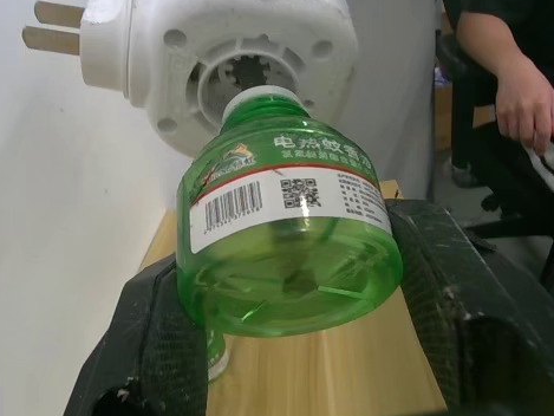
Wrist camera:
Which one is farther, camera-wise: the green bottle located at (288, 251) or the white cap located at (259, 91)?
A) the green bottle
B) the white cap
Answer:
B) the white cap
If you measured straight from the white cap located at (259, 91) to the green bottle located at (288, 251) with a ruler, what would you get?
A) 5 cm
B) 19 cm
C) 7 cm
D) 12 cm
Answer:
A) 5 cm
Can you estimate how long the green bottle located at (288, 251) is? No need to be exact.
Answer:
5 cm
Do you know how wide the green bottle located at (288, 251) is?
A) 4 cm
B) 8 cm
C) 2 cm
D) 17 cm
Answer:
A) 4 cm
